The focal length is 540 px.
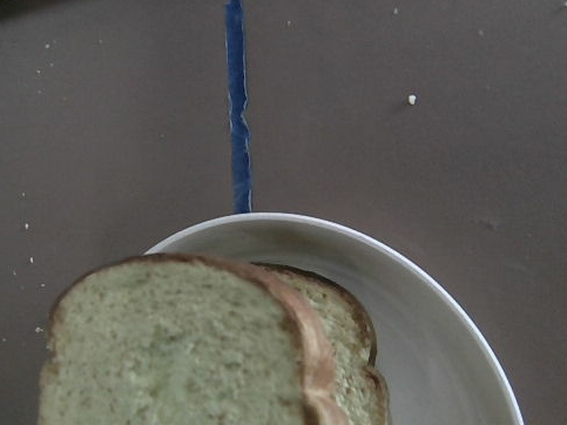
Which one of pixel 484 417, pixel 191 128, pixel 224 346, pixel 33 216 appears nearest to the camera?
pixel 224 346

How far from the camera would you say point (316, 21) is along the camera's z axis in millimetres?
257

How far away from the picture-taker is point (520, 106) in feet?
0.75

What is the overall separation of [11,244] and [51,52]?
11.0cm

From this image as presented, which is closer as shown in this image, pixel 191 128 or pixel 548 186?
pixel 548 186

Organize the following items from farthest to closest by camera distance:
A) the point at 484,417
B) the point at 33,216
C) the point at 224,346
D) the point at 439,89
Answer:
1. the point at 33,216
2. the point at 439,89
3. the point at 484,417
4. the point at 224,346

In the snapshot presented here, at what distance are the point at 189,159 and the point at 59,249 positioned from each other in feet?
0.30

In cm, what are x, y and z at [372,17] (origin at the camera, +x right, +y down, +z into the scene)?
(4.0, -8.8, 24.9)

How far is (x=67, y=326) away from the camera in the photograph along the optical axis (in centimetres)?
17.2

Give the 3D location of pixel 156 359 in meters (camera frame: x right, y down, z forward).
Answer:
(-0.038, 0.044, 0.160)

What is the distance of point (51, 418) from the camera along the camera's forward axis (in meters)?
0.17

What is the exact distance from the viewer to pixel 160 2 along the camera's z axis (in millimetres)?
283

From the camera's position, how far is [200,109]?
0.891ft

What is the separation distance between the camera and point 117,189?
282 millimetres

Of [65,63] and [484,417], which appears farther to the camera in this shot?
[65,63]

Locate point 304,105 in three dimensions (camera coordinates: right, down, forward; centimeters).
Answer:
(1.0, -5.0, 25.6)

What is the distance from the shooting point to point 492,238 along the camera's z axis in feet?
0.74

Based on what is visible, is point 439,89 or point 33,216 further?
point 33,216

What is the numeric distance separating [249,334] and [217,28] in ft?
0.57

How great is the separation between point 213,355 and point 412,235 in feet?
0.38

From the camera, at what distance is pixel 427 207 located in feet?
0.77

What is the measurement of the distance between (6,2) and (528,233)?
30.5cm

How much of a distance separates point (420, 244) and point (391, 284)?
25 millimetres
